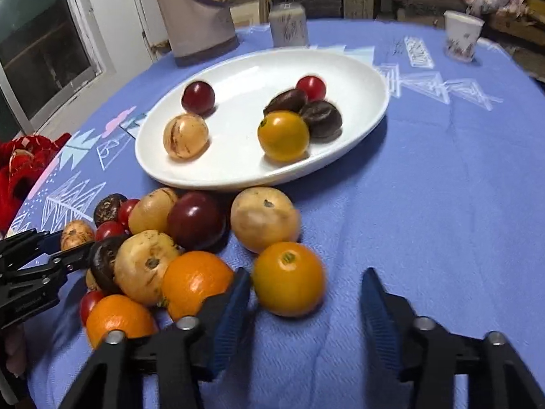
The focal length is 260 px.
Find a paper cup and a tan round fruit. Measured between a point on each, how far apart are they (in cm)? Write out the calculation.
Paper cup: at (463, 28), depth ≈ 28.6 cm
Tan round fruit: at (263, 217), depth ≈ 13.8 cm
Difference across the image ≈ 42.2 cm
Depth difference = 28.6 - 13.8 = 14.8 cm
Straight-line distance = √(difference across the image² + depth difference²) = √(42.2² + 14.8²) = 44.7 cm
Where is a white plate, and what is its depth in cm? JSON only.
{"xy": [245, 83], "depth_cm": 30.3}
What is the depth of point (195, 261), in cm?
12.0
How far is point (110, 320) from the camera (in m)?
0.097
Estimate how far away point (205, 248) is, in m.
0.168
